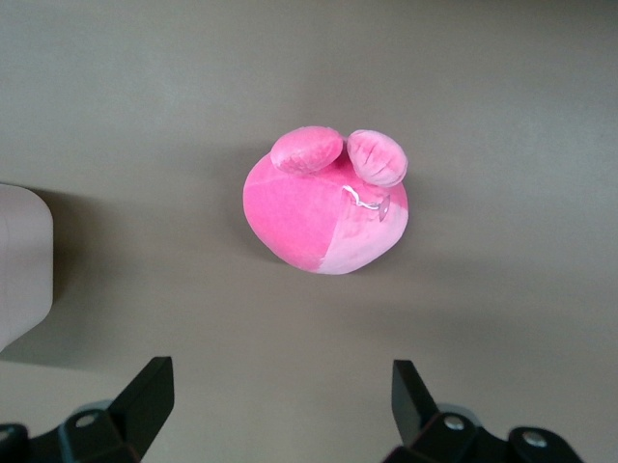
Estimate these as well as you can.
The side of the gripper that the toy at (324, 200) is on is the right.
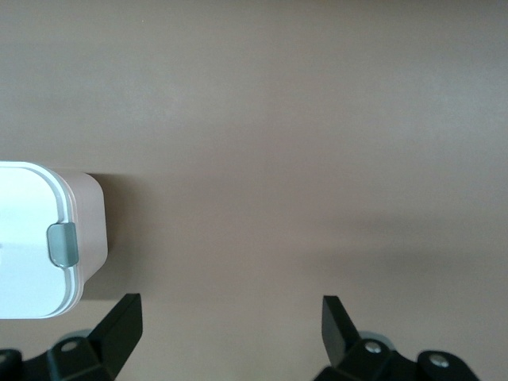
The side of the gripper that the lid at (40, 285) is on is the left.
